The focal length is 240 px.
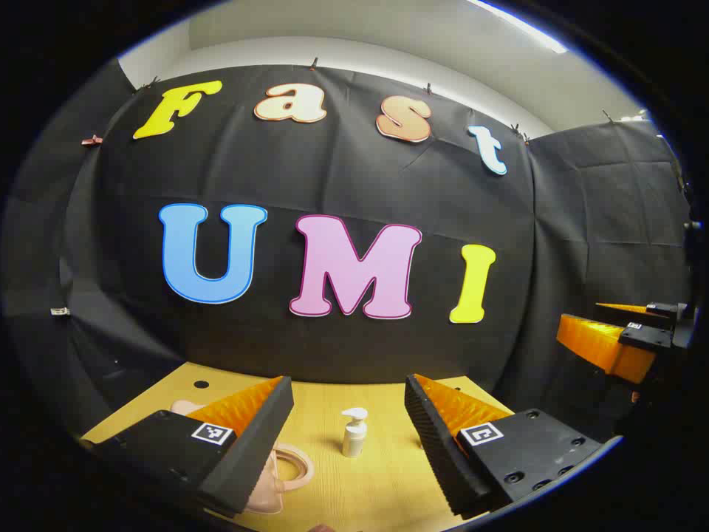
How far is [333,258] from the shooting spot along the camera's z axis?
2.125ft

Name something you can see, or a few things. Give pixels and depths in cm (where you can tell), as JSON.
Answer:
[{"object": "pink suitcase", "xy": [273, 473]}, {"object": "white pump bottle", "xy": [354, 432], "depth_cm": 35.2}]

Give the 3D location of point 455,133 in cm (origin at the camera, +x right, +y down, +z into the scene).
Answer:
(37.8, -57.2, 71.2)

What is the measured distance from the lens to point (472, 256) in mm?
729

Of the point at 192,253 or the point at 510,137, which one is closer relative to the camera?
the point at 192,253

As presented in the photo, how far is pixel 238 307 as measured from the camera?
62.0cm

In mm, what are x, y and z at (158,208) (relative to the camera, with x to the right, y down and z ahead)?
(-601, -204, 525)

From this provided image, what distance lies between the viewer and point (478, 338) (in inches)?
30.04

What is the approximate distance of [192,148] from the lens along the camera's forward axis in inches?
20.96

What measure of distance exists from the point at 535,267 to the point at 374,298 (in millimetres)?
729

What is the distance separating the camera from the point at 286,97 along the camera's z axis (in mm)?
596

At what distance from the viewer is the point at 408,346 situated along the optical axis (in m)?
0.718

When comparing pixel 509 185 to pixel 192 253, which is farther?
pixel 509 185

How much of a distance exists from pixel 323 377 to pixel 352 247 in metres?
0.490

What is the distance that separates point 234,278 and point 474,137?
1019 millimetres

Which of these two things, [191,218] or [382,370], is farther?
[382,370]

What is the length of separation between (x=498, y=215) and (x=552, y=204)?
0.367 metres

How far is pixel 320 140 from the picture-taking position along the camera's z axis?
24.56 inches
